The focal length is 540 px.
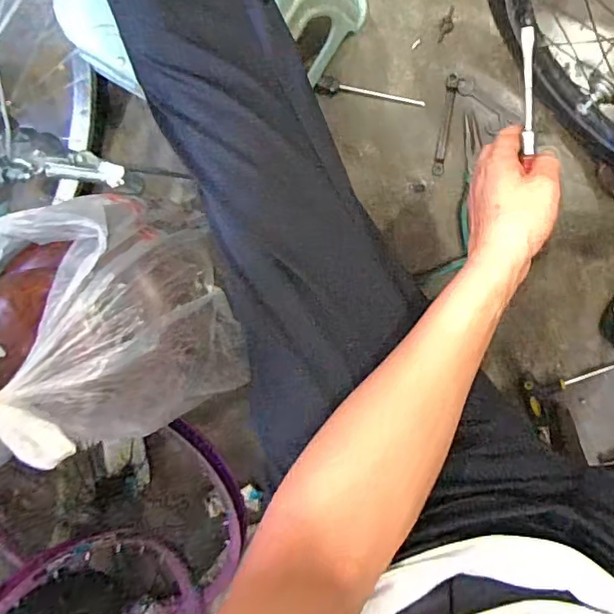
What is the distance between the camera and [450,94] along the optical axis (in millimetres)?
698

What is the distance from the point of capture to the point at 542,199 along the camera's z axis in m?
0.39

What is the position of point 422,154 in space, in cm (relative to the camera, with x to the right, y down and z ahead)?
(16.6, -21.9, 72.8)

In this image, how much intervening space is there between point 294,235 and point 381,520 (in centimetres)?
21.8

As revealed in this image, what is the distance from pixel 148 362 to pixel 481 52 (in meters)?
0.56

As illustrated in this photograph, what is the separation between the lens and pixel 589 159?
0.67 m

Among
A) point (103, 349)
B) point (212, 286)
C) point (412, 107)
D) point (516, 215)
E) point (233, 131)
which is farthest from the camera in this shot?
point (412, 107)

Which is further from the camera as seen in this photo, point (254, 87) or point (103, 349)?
point (103, 349)

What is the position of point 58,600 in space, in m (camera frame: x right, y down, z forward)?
(-0.254, 0.302, 0.708)

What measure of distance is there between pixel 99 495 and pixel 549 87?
2.772 ft

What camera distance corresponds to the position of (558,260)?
715 millimetres

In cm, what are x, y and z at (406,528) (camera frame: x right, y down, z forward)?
(7.2, 14.5, 39.3)

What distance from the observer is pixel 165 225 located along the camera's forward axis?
0.66 m

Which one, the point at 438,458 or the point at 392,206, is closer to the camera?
the point at 438,458

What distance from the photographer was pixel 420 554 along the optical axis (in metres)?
0.41

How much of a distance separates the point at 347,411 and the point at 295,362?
0.235 feet

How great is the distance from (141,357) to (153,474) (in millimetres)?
441

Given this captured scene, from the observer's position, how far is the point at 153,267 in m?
0.57

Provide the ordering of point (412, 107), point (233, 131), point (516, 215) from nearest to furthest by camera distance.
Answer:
point (516, 215) < point (233, 131) < point (412, 107)

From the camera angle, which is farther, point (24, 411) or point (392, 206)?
point (392, 206)

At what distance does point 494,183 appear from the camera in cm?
40.0

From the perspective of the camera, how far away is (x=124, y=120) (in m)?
0.83

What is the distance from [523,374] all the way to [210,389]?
0.43 m
